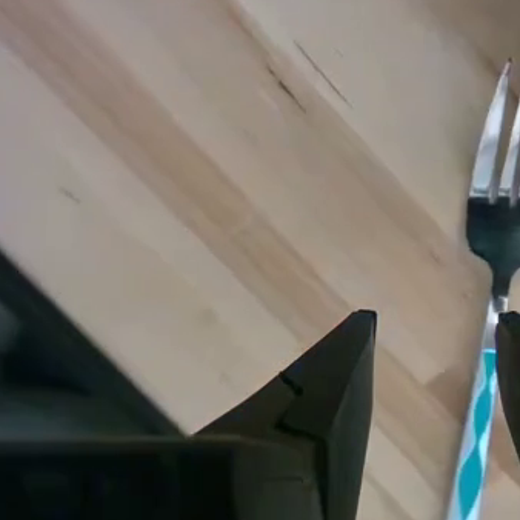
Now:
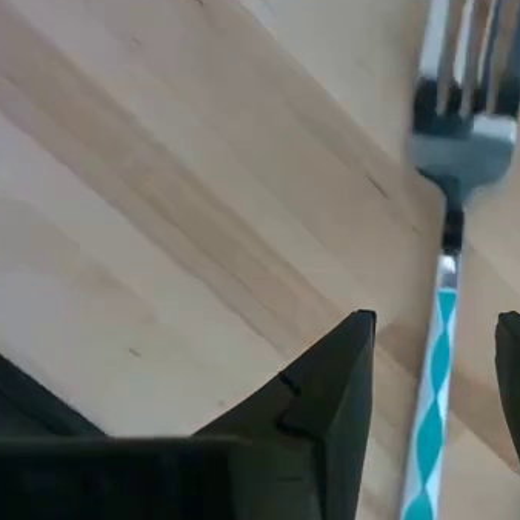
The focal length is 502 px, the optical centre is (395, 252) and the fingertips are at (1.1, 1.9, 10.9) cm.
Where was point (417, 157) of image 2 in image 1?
[470, 236]
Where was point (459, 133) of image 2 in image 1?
[507, 218]
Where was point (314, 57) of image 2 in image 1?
[389, 152]
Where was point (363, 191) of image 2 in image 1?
[424, 262]
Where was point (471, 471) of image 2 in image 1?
[506, 511]
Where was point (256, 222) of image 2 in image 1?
[334, 282]
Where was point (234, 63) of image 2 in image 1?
[324, 154]
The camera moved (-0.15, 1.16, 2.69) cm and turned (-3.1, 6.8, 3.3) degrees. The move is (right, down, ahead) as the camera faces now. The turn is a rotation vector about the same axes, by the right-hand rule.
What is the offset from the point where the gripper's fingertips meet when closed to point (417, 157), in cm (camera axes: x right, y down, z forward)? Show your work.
Match in image 1: (470, 236)
Lens distortion: small
Corrected for the turn = (470, 236) rotated by (3.1, -6.8, -3.3) degrees = (408, 206)
Shift in y = 206 - 157 = 49 px
Pixels from centre = 206 - 252 = -46 px
Depth = (focal length * move down - pixels from centre * move ahead) / shift = (502 * 1.16 - (-46) * 2.69) / 49 = (582.32 - (-123.74)) / 49 = 706.06 / 49 = 14.4 cm
Right of the camera = (x - centre x) * depth / focal length = (417 - 395) * 14.4 / 502 = 0.6 cm
Down from the camera = (y - centre y) * depth / focal length = (157 - 252) * 14.4 / 502 = -2.7 cm
From the fingertips = (right, down, depth) - fingertips = (0.6, -2.7, 14.4) - (1.1, 1.9, 10.9) = (-0.5, -4.6, 3.5) cm
Between the fingers? no
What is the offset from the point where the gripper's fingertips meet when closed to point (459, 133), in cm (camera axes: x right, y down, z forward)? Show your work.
Match in image 1: (507, 218)
Lens distortion: small
Corrected for the turn = (507, 218) rotated by (3.1, -6.8, -3.3) degrees = (443, 187)
Shift in y = 187 - 133 = 54 px
Pixels from centre = 187 - 252 = -65 px
Depth = (focal length * move down - pixels from centre * move ahead) / shift = (502 * 1.16 - (-65) * 2.69) / 54 = (582.32 - (-174.85)) / 54 = 757.17 / 54 = 14.0 cm
Right of the camera = (x - centre x) * depth / focal length = (459 - 395) * 14.0 / 502 = 1.8 cm
Down from the camera = (y - centre y) * depth / focal length = (133 - 252) * 14.0 / 502 = -3.3 cm
From the fingertips = (right, down, depth) - fingertips = (1.8, -3.3, 14.0) - (1.1, 1.9, 10.9) = (0.7, -5.2, 3.1) cm
Between the fingers? no
